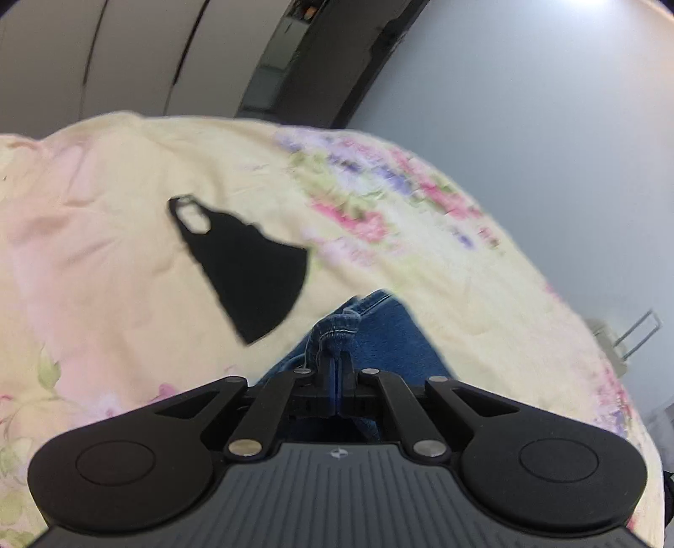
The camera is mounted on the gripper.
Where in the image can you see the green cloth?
green cloth not visible

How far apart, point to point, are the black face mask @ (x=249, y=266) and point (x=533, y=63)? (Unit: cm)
about 225.9 cm

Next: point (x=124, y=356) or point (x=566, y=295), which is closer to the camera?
point (x=124, y=356)

